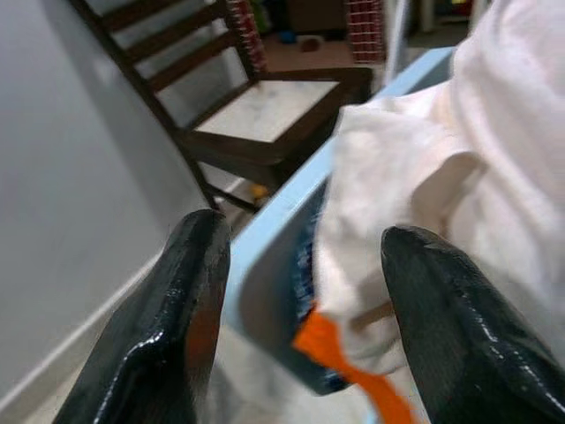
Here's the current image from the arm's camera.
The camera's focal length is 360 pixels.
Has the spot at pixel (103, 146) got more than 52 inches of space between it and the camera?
no

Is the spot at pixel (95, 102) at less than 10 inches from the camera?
no

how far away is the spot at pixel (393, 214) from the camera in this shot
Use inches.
roughly 5.2 inches

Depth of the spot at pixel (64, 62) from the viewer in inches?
roughly 32.3 inches

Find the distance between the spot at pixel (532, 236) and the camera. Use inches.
roughly 4.2 inches

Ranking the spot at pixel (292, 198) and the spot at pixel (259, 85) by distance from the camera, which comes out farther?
the spot at pixel (259, 85)

